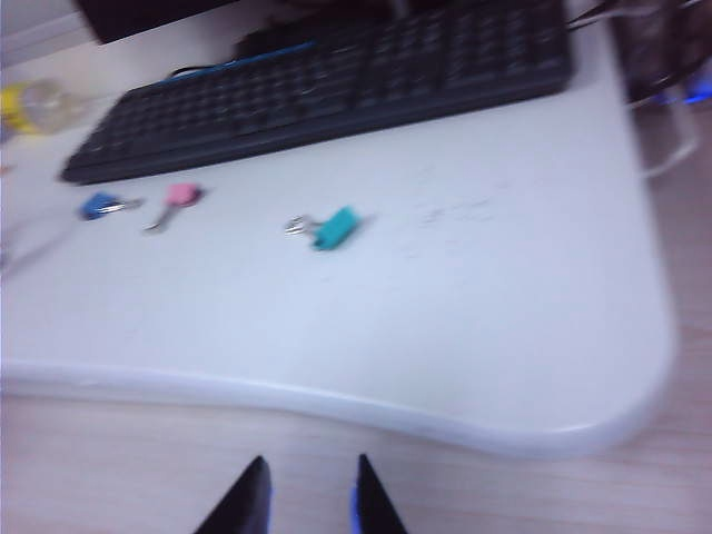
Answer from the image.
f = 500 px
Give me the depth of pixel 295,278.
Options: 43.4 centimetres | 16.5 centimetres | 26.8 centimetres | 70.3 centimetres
26.8 centimetres
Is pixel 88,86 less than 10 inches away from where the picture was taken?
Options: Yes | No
No
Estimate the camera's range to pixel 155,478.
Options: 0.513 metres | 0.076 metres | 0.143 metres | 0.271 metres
0.271 metres
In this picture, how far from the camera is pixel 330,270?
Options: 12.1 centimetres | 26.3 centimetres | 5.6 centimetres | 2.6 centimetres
26.3 centimetres
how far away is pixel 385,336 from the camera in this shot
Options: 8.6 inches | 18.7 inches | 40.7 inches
8.6 inches
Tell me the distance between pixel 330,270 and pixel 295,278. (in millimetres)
20 millimetres
